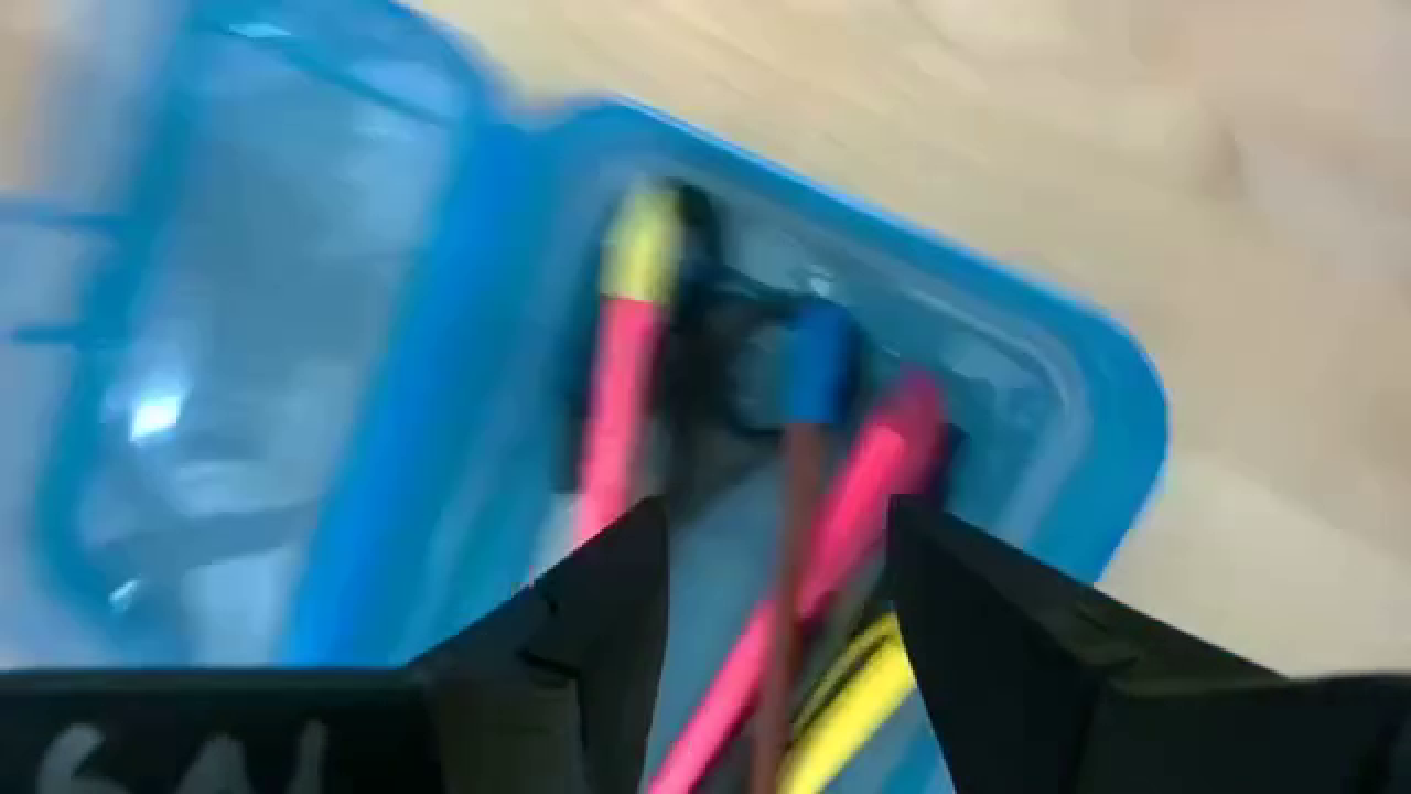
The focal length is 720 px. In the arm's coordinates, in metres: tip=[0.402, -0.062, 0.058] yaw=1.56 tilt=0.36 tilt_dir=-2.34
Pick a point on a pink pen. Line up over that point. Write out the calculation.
Pink pen: at (889, 464)
Spot straight below the gripper: (811, 467)
Offset right in the picture ≈ 0.015 m
Offset up in the picture ≈ 0.002 m
Picture right, in the arm's axes = (cos(yaw), sin(yaw)) = (cos(1.56), sin(1.56)) = (0.011, 1.000)
Picture up, in the arm's axes = (-sin(yaw), cos(yaw)) = (-1.000, 0.011)
Move = offset right × picture right + offset up × picture up = 0.015 × (0.011, 1.000) + 0.002 × (-1.000, 0.011) = (-0.002, 0.015) m
New position = tip + move = (0.402, -0.062) + (-0.002, 0.015) = (0.400, -0.047) m
Distance to move = √((-0.002)² + 0.015²) = 0.015 m
Lined up before the move (within 0.02 m)? 0.015 < 0.02, so yes
